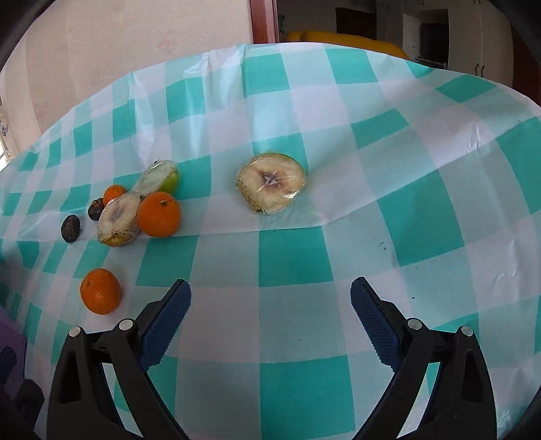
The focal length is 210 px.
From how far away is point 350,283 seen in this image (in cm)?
14.5

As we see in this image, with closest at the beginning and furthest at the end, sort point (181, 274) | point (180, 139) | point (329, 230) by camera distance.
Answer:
point (181, 274) < point (329, 230) < point (180, 139)

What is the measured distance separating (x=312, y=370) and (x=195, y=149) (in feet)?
0.843

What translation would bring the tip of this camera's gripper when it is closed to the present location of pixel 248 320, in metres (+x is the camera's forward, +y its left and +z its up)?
(0.002, 0.017, -0.029)

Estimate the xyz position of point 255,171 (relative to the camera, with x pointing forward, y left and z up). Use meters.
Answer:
(0.196, 0.016, 0.051)

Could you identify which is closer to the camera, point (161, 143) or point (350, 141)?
point (350, 141)

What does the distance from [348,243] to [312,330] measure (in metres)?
0.078

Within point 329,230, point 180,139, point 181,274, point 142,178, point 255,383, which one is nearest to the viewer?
point 255,383

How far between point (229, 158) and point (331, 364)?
0.222m

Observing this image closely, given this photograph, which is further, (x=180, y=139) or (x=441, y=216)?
(x=180, y=139)

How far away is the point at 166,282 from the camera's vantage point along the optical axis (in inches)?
6.07

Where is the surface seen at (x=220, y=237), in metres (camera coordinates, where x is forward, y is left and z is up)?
(0.185, 0.046, -0.011)

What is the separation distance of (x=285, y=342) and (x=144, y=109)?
0.320m

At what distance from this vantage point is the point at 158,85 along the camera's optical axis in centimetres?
20.9

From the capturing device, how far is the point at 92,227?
0.692 feet

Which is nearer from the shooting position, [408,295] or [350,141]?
[408,295]

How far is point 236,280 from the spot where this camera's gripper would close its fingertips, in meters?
0.038

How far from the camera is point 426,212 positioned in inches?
4.63

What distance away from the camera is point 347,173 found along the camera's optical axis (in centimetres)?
17.4

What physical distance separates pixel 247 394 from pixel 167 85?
1.109ft

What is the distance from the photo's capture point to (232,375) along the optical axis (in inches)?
4.12

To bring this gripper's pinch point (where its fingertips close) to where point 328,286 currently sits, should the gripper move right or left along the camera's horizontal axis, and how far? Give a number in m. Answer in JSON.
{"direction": "right", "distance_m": 0.040}

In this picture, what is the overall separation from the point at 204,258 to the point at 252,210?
6.8cm

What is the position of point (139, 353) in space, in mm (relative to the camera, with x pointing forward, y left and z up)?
(53, 47, -46)

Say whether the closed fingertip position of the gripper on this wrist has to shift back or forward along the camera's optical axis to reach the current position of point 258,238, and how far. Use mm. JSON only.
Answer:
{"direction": "forward", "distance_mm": 52}

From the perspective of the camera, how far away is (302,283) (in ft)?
0.489

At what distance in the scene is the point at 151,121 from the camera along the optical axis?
0.745 ft
